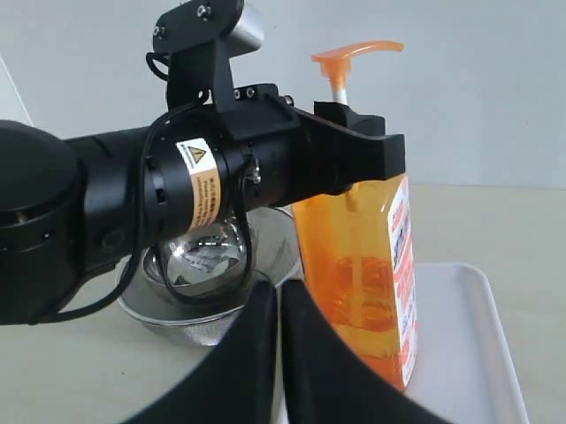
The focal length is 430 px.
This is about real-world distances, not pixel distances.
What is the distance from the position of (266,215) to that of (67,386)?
29.5cm

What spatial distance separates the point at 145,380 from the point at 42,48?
67.7 cm

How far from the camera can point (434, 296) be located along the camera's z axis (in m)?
0.486

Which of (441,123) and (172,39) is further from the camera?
(441,123)

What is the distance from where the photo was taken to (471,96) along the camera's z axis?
0.594 meters

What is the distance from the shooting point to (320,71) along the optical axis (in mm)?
664

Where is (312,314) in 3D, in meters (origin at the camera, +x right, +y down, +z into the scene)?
(0.007, 0.026, 0.095)

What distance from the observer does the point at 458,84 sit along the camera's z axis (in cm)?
59.2

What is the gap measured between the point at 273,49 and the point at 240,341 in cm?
64.3

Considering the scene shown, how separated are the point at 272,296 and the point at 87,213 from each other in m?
0.118

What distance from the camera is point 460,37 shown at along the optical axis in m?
0.560

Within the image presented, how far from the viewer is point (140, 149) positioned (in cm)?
21.3

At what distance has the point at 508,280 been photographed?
487 mm

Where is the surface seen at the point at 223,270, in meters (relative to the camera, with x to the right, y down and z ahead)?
(-0.075, 0.098, 0.561)

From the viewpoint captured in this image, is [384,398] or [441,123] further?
[441,123]

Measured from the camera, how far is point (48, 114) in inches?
36.85

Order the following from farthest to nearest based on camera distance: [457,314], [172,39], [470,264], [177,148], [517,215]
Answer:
1. [517,215]
2. [470,264]
3. [457,314]
4. [172,39]
5. [177,148]

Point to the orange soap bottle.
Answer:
(354, 266)
